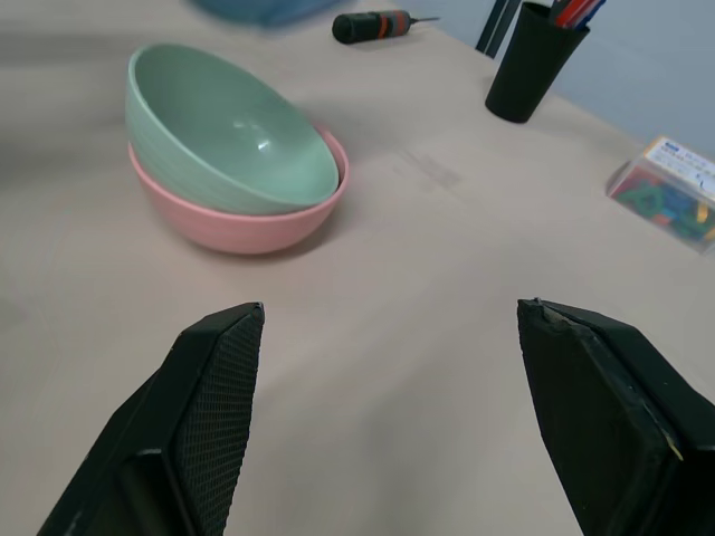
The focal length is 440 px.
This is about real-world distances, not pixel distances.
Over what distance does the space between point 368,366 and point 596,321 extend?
0.634ft

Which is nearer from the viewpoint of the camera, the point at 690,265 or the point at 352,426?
the point at 352,426

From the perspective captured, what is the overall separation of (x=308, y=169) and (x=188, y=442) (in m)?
0.277

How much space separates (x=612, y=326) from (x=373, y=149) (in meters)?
0.381

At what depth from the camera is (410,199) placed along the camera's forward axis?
15.41 inches

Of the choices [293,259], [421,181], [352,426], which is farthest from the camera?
[421,181]

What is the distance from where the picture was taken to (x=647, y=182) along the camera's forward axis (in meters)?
0.469

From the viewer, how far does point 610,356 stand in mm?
68

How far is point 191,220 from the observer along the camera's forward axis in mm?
240

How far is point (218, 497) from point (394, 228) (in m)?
0.299

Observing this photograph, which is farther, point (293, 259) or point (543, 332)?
point (293, 259)

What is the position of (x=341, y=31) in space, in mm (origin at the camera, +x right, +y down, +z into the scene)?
(-13, -311, 577)

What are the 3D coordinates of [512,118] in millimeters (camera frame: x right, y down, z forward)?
(206, -191, 562)

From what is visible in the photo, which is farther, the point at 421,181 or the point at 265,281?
the point at 421,181

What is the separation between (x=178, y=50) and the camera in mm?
259

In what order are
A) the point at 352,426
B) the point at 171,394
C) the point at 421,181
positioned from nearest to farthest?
the point at 171,394 < the point at 352,426 < the point at 421,181

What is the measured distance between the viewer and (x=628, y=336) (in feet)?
0.234

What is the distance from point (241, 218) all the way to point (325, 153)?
0.352 feet

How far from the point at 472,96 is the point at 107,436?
630 millimetres

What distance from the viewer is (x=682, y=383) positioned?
6.3cm

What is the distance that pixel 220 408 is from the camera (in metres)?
0.072

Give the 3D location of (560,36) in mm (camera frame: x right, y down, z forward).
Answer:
(226, -251, 473)

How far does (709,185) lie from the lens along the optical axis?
1.516 ft
